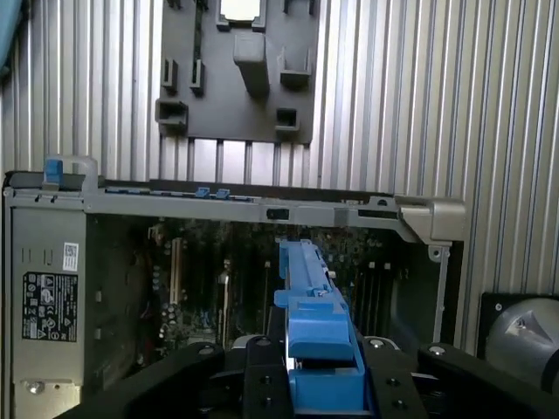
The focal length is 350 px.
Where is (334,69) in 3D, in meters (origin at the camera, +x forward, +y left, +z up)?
(0.471, -0.076, 0.198)

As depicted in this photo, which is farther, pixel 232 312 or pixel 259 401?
pixel 232 312

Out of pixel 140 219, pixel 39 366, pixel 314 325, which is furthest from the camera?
pixel 140 219

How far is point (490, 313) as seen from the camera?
49.0 centimetres

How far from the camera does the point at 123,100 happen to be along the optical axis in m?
0.46

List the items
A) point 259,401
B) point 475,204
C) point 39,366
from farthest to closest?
point 475,204 > point 39,366 > point 259,401

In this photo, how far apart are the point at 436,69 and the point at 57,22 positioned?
1.707ft

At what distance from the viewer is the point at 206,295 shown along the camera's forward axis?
46.1 centimetres

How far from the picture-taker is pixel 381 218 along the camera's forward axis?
1.084 ft

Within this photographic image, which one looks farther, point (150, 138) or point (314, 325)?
point (150, 138)

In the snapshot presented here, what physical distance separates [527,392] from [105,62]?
0.54m

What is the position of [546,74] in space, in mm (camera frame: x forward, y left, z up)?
(473, -369, 193)

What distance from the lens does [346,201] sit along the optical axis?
450mm

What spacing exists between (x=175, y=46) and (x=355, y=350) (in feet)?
1.53

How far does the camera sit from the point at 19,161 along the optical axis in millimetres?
464

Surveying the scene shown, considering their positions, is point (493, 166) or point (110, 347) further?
point (493, 166)

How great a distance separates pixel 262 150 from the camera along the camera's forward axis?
1.542 feet

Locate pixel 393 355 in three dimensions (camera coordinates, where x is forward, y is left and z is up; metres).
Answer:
(0.112, -0.037, -0.046)

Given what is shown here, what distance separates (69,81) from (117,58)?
0.07 m

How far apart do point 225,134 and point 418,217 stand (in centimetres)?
27.0

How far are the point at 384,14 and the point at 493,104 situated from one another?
0.20m

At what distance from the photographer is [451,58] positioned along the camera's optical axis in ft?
1.55

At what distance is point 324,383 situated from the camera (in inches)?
3.95
